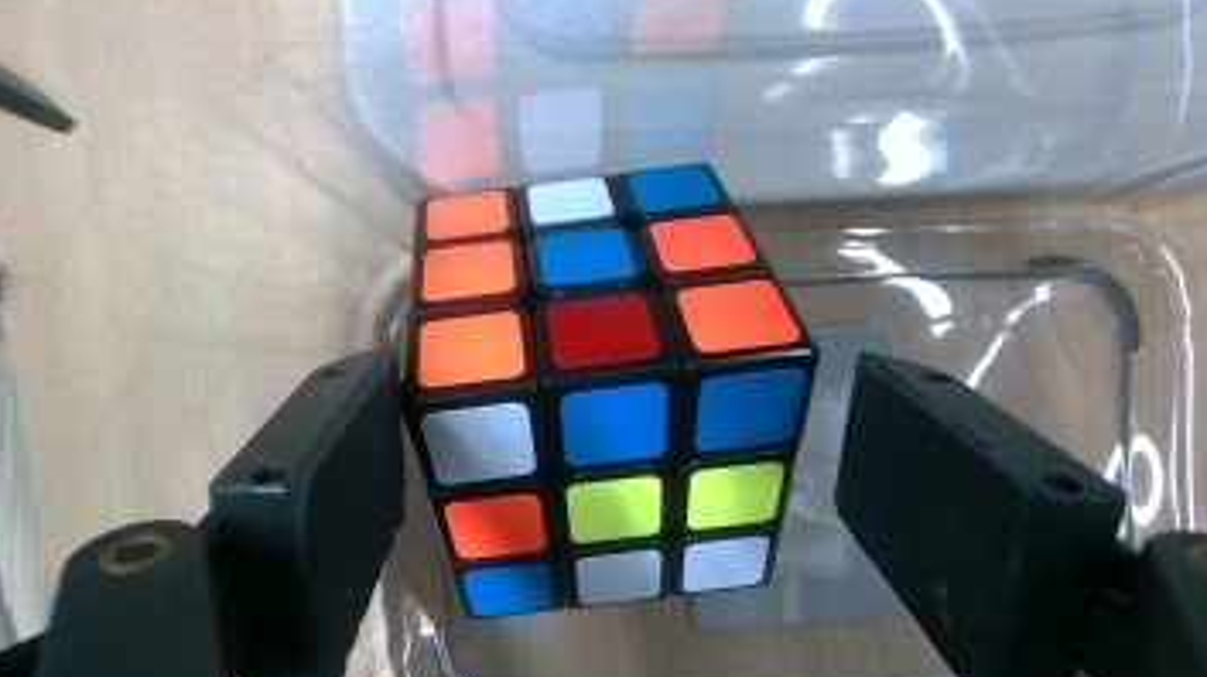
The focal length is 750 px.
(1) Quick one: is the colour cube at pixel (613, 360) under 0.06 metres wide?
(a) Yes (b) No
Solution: a
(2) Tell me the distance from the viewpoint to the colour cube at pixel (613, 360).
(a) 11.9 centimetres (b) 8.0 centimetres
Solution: b
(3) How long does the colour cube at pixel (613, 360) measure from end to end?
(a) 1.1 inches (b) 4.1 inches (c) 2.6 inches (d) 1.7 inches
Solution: c
